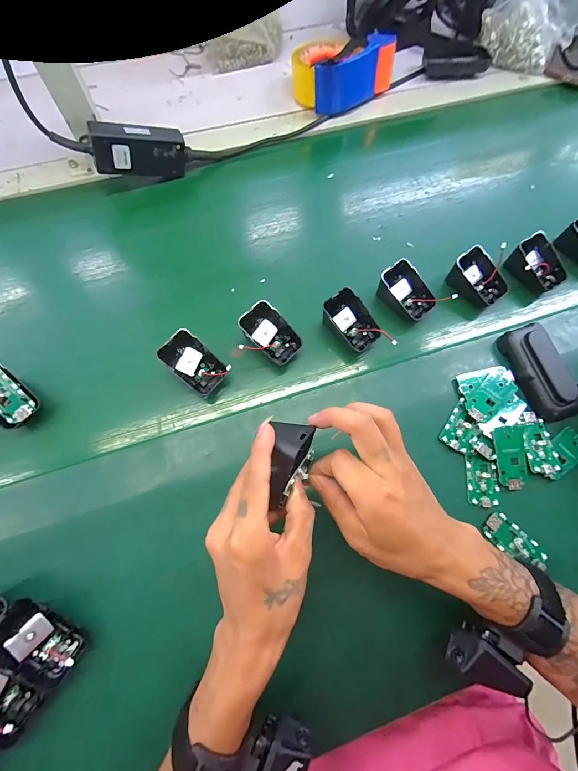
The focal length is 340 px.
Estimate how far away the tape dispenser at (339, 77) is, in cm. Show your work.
Opposite edges: (291, 73), (392, 73)
Physical size ≈ 15.9 cm
Apparent size = 392 - 291 = 101 px
Depth = focal length × physical size / apparent size = 340 × 15.9 / 101 = 53.5 cm
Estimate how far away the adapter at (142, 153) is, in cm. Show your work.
Opposite edges: (90, 145), (186, 153)
Physical size ≈ 12.9 cm
Apparent size = √((186 - 90)² + (153 - 145)²) = 96 px
Depth = focal length × physical size / apparent size = 340 × 12.9 / 96 = 45.7 cm
